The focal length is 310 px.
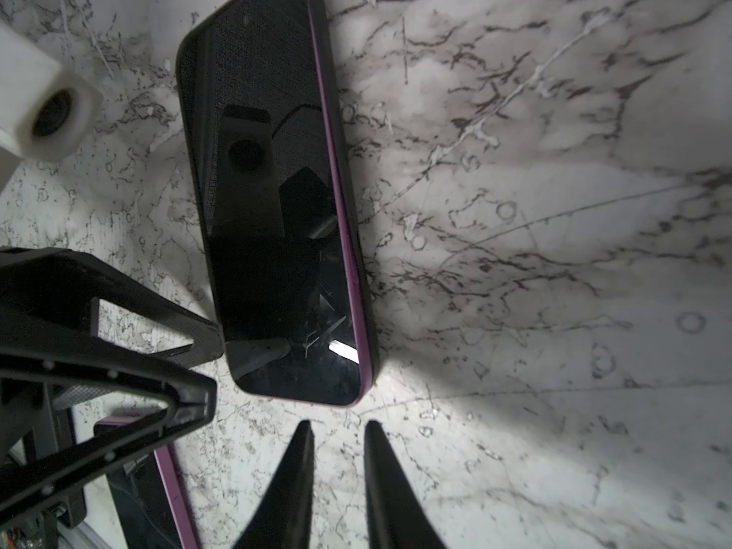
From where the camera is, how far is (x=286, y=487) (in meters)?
0.07

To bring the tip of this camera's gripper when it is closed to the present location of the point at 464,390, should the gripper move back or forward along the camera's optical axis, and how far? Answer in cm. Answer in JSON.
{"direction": "forward", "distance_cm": 2.0}

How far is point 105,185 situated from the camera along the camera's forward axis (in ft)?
0.56

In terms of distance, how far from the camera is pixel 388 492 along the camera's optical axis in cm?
6.7

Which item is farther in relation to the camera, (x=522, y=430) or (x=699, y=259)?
(x=522, y=430)

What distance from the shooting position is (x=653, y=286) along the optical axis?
0.09 metres

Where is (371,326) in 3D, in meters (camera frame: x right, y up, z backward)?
(0.001, -0.019, -0.120)

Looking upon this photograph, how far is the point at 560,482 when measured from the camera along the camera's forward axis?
109 millimetres

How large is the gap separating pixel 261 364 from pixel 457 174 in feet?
0.34

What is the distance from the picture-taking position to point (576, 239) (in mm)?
96

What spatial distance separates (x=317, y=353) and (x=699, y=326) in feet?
0.37

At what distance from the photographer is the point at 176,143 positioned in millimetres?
145

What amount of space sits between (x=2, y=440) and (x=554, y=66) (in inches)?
7.61

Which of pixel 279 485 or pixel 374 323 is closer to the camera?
pixel 279 485

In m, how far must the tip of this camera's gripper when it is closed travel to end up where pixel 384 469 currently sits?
0.03

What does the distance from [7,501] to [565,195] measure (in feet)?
0.59

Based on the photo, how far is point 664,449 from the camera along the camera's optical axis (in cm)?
9.8

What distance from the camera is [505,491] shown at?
116 mm

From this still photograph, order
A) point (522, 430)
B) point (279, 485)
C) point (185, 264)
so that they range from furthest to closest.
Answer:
1. point (185, 264)
2. point (522, 430)
3. point (279, 485)

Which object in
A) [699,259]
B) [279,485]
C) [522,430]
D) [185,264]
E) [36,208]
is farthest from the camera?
[36,208]

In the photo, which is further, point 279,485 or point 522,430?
point 522,430

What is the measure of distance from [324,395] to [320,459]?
0.04 meters

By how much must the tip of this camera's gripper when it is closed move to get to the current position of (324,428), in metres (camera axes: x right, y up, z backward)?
(-0.010, -0.018, -0.045)

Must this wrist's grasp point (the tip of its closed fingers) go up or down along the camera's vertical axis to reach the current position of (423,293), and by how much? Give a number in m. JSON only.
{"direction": "up", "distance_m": 0.041}

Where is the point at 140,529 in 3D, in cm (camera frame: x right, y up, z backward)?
(-15.1, -16.0, -19.8)

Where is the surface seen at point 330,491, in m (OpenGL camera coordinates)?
(-0.017, -0.094, -0.145)

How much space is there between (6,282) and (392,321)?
5.58 inches
